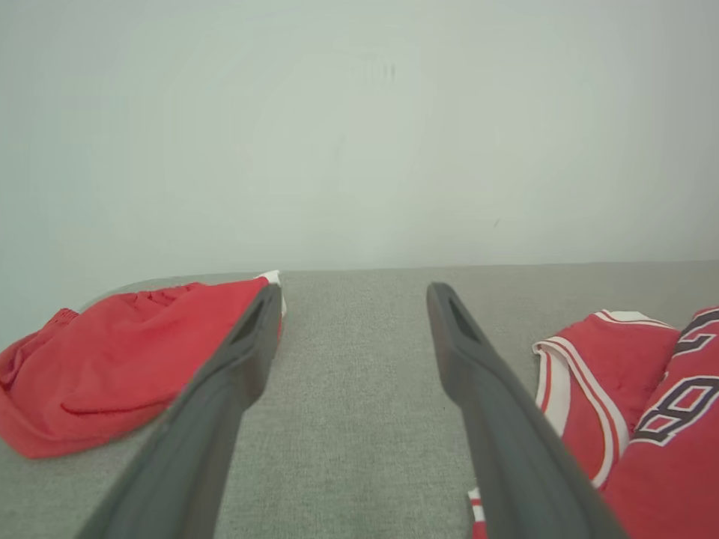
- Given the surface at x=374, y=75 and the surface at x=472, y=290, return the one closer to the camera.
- The surface at x=472, y=290
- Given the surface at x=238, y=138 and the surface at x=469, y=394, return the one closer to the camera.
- The surface at x=469, y=394
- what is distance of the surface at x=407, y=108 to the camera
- 56.0 centimeters
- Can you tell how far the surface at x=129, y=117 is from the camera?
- 53.7 centimeters
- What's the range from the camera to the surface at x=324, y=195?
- 60.1 centimeters
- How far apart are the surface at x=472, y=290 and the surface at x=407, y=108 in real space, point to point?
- 31.3 centimeters
